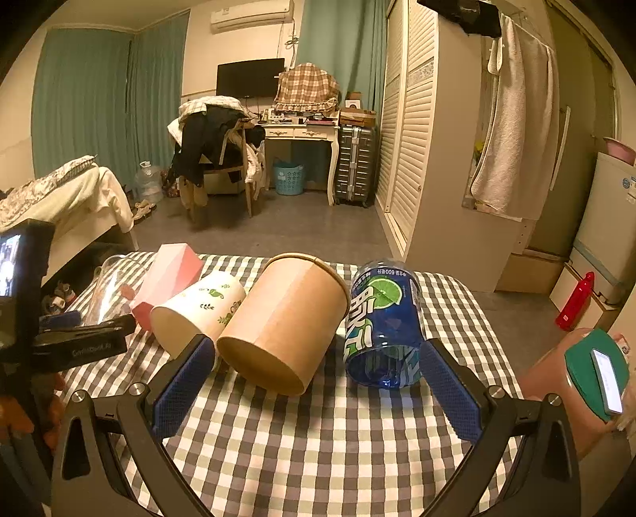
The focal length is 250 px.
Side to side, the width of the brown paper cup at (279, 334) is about 6.9 centimetres.
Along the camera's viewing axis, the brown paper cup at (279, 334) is 14.7 centimetres out.
